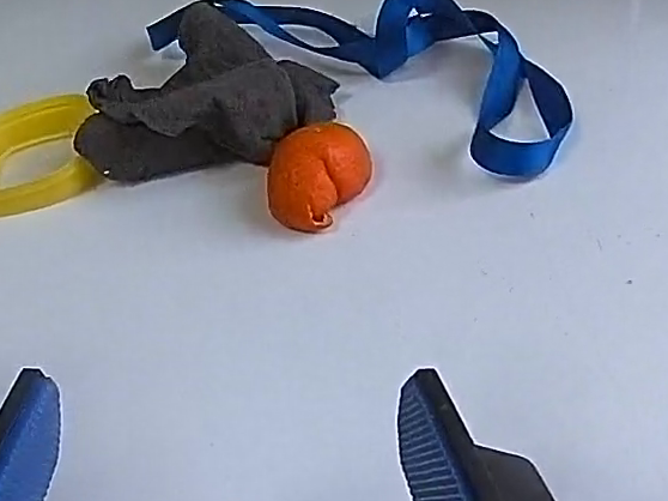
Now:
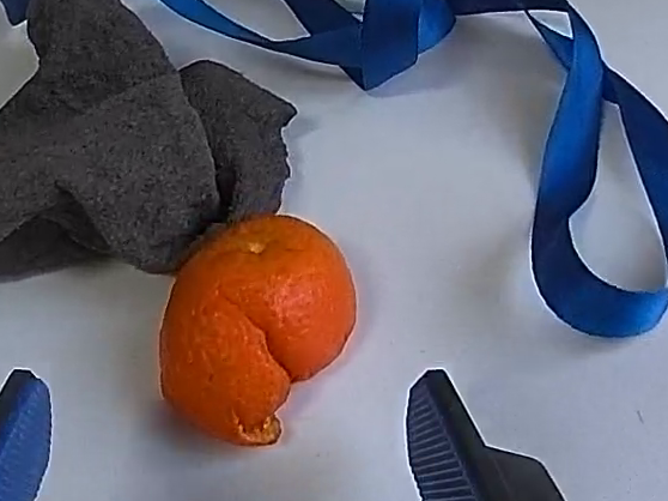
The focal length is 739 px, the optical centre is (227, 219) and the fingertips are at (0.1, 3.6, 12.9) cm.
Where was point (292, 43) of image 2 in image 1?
[332, 49]
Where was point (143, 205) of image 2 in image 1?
[258, 114]
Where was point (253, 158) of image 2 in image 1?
[316, 102]
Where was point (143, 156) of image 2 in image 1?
[258, 88]
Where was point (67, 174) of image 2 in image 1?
[219, 94]
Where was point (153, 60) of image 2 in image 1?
[259, 50]
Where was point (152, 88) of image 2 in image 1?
[260, 63]
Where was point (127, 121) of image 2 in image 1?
[249, 73]
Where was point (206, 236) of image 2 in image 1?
[291, 131]
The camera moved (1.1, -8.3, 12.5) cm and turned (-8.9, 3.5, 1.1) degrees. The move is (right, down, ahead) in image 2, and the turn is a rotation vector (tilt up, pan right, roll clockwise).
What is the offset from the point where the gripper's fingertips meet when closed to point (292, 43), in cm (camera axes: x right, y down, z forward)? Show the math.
In image 1: (332, 49)
Lens distortion: small
With the camera's turn undone = (332, 49) rotated by (8.9, -3.5, -1.1) degrees = (286, -77)
Disparity in y = -77 − 43 = -120 px
Pixels from centre = -77 − 219 = -296 px
Depth = (focal length × move down − pixels from centre × move ahead) ÷ disparity = (739 × (-8.3) − (-296) × 12.5) ÷ (-120) = (-6133.7 − (-3700)) ÷ (-120) = -2433.7 ÷ (-120) = 20.3 cm
Right of the camera = (x − centre x) × depth ÷ focal length = (292 − 227) × 20.3 ÷ 739 = 1.8 cm
Down from the camera = (y − centre y) × depth ÷ focal length = (43 − 219) × 20.3 ÷ 739 = -4.8 cm
From the fingertips = (right, down, depth) − fingertips = (1.8, -4.8, 20.3) − (0.1, 3.6, 12.9) = (1.7, -8.4, 7.4) cm
Between the fingers? no
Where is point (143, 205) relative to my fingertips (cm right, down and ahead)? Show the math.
In image 1: (258, 114)
Lens distortion: small
With the camera's turn undone = (258, 114) rotated by (8.9, -3.5, -1.1) degrees = (210, -7)
Disparity in y = -7 − 205 = -212 px
Pixels from centre = -7 − 219 = -226 px
Depth = (focal length × move down − pixels from centre × move ahead) ÷ disparity = (739 × (-8.3) − (-226) × 12.5) ÷ (-212) = (-6133.7 − (-2825)) ÷ (-212) = -3308.7 ÷ (-212) = 15.6 cm
Right of the camera = (x − centre x) × depth ÷ focal length = (143 − 227) × 15.6 ÷ 739 = -1.8 cm
Down from the camera = (y − centre y) × depth ÷ focal length = (205 − 219) × 15.6 ÷ 739 = -0.3 cm
From the fingertips = (right, down, depth) − fingertips = (-1.8, -0.3, 15.6) − (0.1, 3.6, 12.9) = (-1.9, -3.9, 2.7) cm
Between the fingers? no
